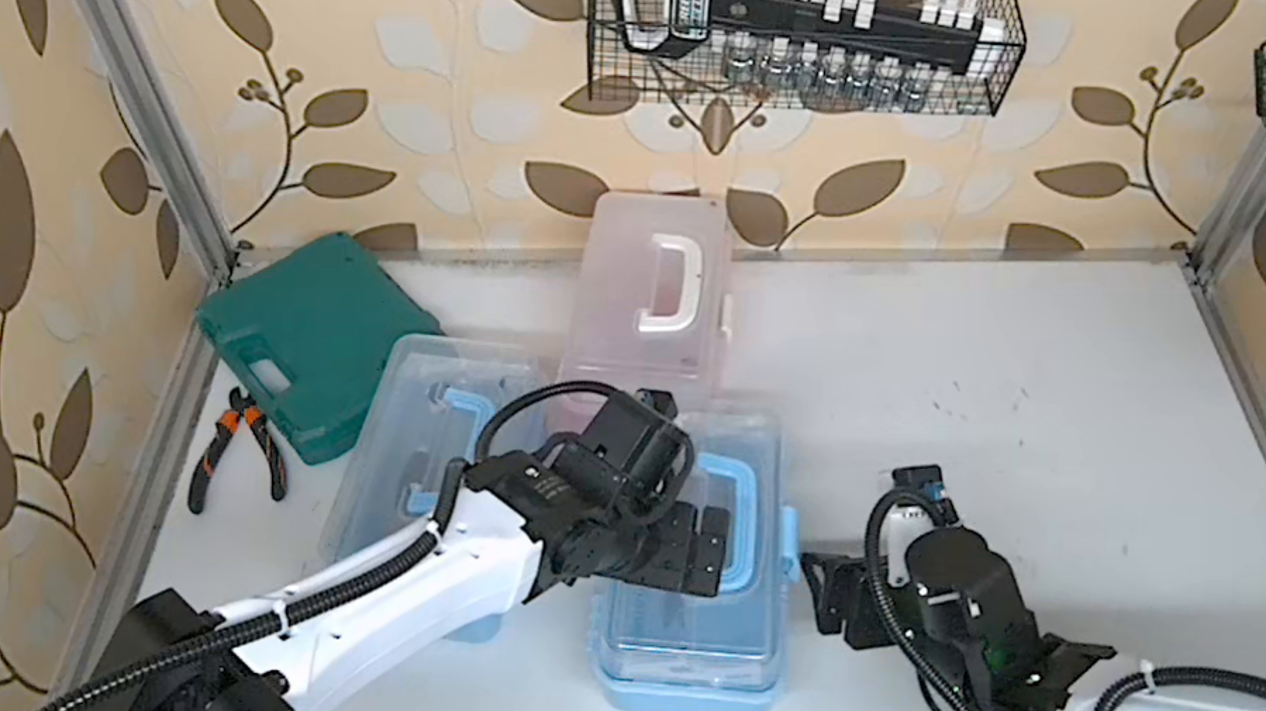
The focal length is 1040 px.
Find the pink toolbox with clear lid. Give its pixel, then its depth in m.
(652, 299), 1.023 m
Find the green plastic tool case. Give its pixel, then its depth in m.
(328, 317), 1.112 m
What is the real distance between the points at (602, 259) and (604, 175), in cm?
14.9
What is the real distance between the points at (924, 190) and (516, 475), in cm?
73.9
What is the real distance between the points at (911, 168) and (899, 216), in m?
0.065
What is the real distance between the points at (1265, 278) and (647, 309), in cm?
72.0
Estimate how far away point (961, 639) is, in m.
0.699
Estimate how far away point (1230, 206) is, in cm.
118.5
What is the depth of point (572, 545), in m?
0.610
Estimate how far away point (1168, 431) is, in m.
1.072
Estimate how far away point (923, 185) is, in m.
1.183
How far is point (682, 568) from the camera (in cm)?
76.0
